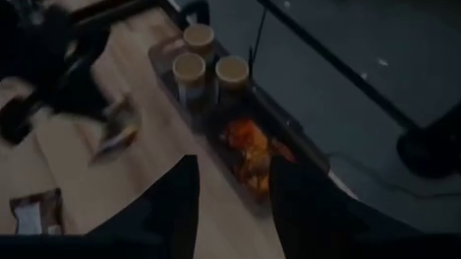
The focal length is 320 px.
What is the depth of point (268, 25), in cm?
204.8
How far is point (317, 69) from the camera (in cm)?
183.6
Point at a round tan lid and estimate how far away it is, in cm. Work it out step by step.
Pixel: (232, 67)
Edges: (215, 69), (248, 69)
Size in the image = 248 - 215 = 33 px
Real size ≈ 5.7 cm
Depth = focal length · real size / size in the image = 320 · 5.7 / 33 = 55.3 cm
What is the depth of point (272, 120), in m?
0.577
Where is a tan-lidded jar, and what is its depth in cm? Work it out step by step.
Pixel: (198, 32)
Edges: (186, 44), (212, 44)
Size in the image = 212 - 186 = 26 px
Real size ≈ 5.0 cm
Depth = focal length · real size / size in the image = 320 · 5.0 / 26 = 61.5 cm
